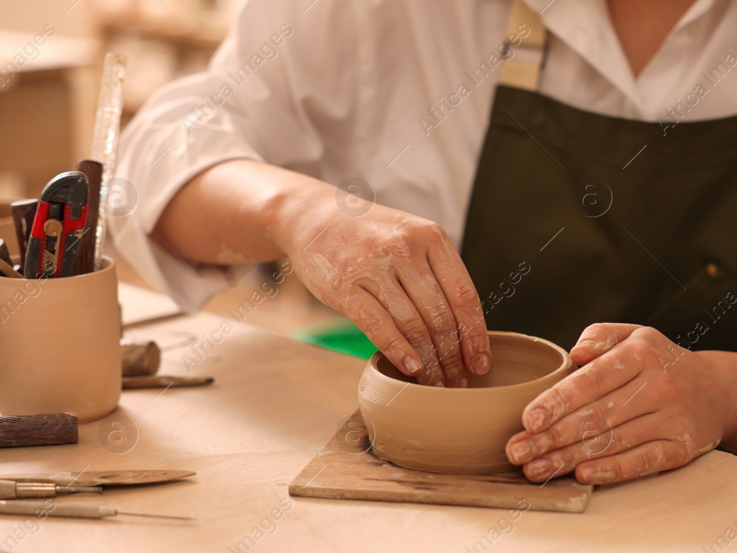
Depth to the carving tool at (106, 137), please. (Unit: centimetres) roughly 87.5 cm
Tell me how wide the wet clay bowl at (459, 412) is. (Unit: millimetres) roughly 139 mm
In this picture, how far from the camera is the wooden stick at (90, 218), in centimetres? roughly 83.8 cm
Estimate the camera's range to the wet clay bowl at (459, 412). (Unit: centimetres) roughly 76.6 cm
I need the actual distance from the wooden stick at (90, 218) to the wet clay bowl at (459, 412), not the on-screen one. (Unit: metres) roughly 0.294 m
